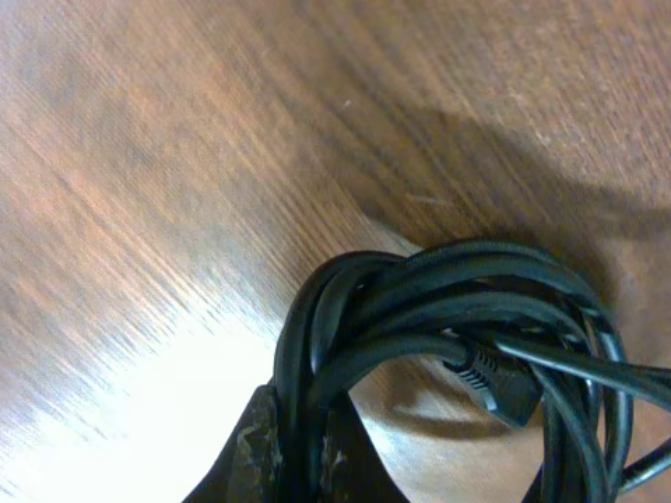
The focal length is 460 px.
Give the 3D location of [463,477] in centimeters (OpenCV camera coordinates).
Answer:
(5.0, 8.9, 18.1)

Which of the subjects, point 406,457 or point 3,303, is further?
point 406,457

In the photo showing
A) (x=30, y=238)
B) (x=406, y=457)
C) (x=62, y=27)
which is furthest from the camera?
(x=406, y=457)

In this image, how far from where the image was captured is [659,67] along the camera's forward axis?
0.390 ft

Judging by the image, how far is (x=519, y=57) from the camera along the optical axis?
0.115 meters

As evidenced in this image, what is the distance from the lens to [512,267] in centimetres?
11.5

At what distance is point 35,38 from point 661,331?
0.204 meters

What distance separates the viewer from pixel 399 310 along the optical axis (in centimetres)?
10.5

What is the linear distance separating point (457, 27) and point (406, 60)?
0.014 meters

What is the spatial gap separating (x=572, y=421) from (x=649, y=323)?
2.13 inches

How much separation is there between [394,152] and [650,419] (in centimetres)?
14.1

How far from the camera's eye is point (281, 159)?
12.2 centimetres

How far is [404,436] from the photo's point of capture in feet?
0.558

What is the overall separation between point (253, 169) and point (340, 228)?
0.030m

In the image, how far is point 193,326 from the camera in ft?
0.471

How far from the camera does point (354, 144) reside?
0.122 metres

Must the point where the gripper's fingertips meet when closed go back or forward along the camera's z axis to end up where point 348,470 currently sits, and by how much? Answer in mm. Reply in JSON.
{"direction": "back", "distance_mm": 30}

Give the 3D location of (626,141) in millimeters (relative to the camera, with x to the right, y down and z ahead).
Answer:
(79, -30, 127)

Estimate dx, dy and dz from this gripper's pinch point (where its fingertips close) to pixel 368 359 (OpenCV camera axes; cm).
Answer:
(1.3, -1.2, -0.2)

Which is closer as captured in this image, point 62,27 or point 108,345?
point 62,27

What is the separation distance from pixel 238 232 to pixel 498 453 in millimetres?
131

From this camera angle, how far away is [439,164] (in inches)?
4.96

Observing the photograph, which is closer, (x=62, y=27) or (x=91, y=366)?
(x=62, y=27)

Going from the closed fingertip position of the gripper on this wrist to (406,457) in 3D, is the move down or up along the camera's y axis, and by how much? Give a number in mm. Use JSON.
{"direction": "down", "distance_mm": 45}

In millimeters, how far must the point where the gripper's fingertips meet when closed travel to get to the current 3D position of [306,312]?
21

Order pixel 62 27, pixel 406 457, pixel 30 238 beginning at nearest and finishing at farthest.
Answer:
1. pixel 62 27
2. pixel 30 238
3. pixel 406 457

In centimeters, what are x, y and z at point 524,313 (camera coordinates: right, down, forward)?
(4.8, 1.6, 11.8)
